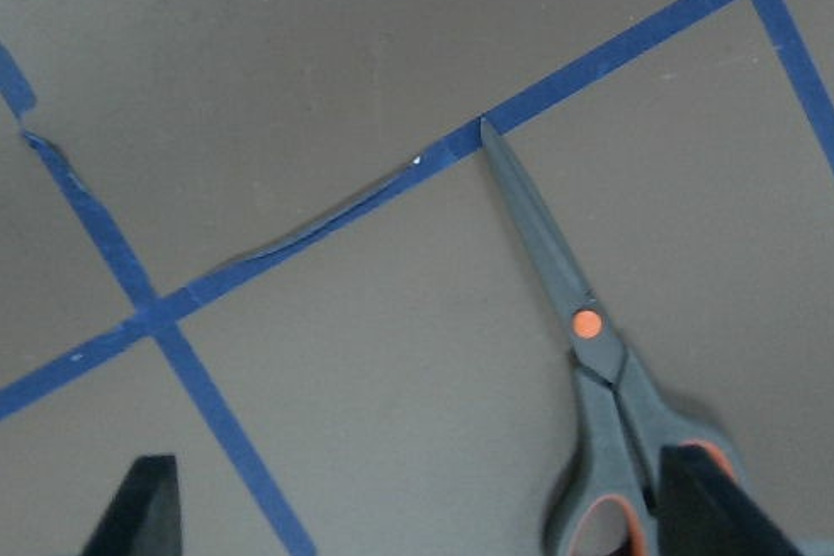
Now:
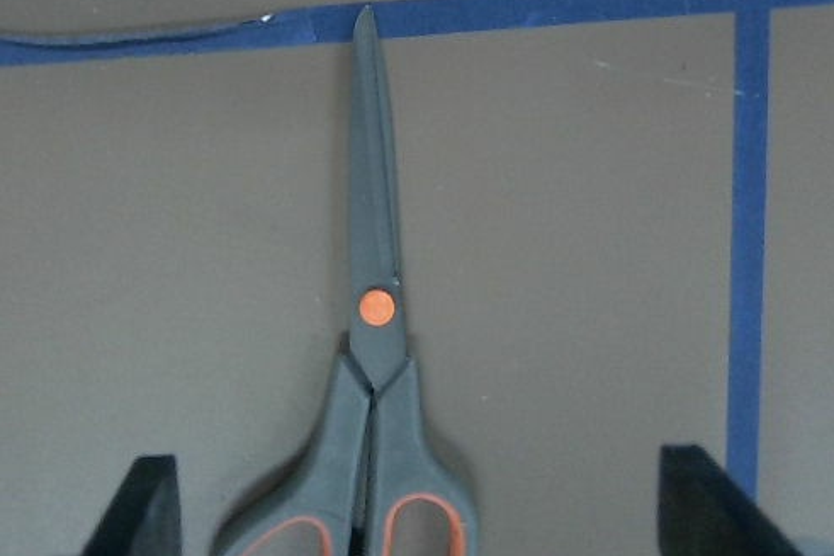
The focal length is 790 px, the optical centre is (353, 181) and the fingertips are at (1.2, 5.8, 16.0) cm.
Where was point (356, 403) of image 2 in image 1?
[603, 398]
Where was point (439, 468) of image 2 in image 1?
[684, 418]
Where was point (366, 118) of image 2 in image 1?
[517, 194]
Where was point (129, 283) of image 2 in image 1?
[402, 385]
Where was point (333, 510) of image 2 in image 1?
[622, 483]
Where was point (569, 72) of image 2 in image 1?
[647, 93]
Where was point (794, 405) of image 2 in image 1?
out of view
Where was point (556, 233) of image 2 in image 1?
[691, 210]
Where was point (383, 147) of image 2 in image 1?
[538, 209]
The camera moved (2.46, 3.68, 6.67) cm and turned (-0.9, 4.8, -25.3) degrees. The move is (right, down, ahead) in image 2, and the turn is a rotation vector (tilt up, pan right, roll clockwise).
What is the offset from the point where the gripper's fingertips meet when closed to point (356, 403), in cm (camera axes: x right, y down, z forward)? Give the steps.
In image 1: (603, 398)
Lens distortion: small
Without the rotation = (603, 398) rotated by (0.9, -4.8, 25.3) degrees = (423, 451)
Parallax in x = 423 - 356 = 67 px
Pixels from centre = 423 - 353 = 70 px
Depth = (focal length * move right - pixels from centre * move ahead) / parallax = (790 * 2.46 - 70 * 6.67) / 67 = (1943.4 - 466.9) / 67 = 1476.5 / 67 = 22.0 cm
Right of the camera = (x - centre x) * depth / focal length = (356 - 353) * 22.0 / 790 = 0.1 cm
Down from the camera = (y - centre y) * depth / focal length = (403 - 181) * 22.0 / 790 = 6.2 cm
From the fingertips = (right, down, depth) - fingertips = (0.1, 6.2, 22.0) - (1.2, 5.8, 16.0) = (-1.1, 0.4, 6.0) cm
Between the fingers? no
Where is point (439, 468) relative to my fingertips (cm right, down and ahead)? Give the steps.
In image 1: (684, 418)
Lens distortion: small
Without the rotation = (684, 418) rotated by (0.9, -4.8, 25.3) degrees = (484, 500)
Parallax in x = 484 - 439 = 45 px
Pixels from centre = 484 - 353 = 131 px
Depth = (focal length * move right - pixels from centre * move ahead) / parallax = (790 * 2.46 - 131 * 6.67) / 45 = (1943.4 - 873.77) / 45 = 1069.63 / 45 = 23.8 cm
Right of the camera = (x - centre x) * depth / focal length = (439 - 353) * 23.8 / 790 = 2.6 cm
Down from the camera = (y - centre y) * depth / focal length = (468 - 181) * 23.8 / 790 = 8.6 cm
From the fingertips = (right, down, depth) - fingertips = (2.6, 8.6, 23.8) - (1.2, 5.8, 16.0) = (1.4, 2.8, 7.8) cm
Between the fingers? no
